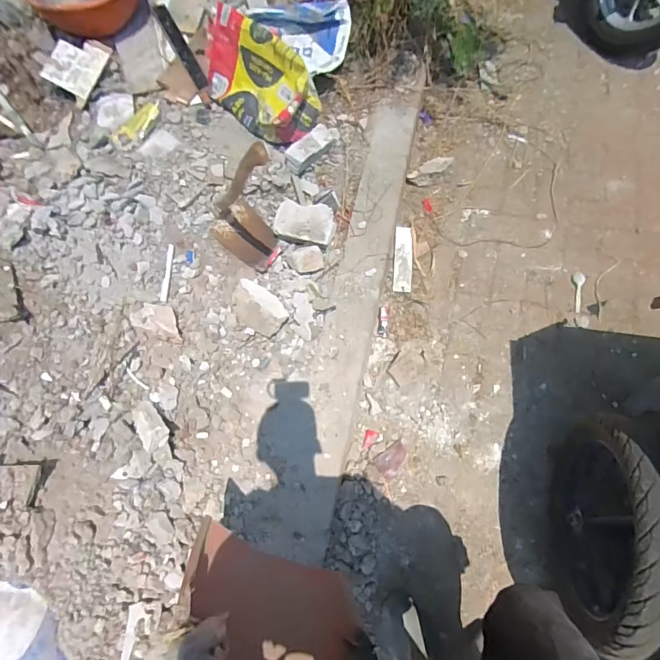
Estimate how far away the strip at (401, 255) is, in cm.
148.1
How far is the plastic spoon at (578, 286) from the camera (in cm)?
137.7
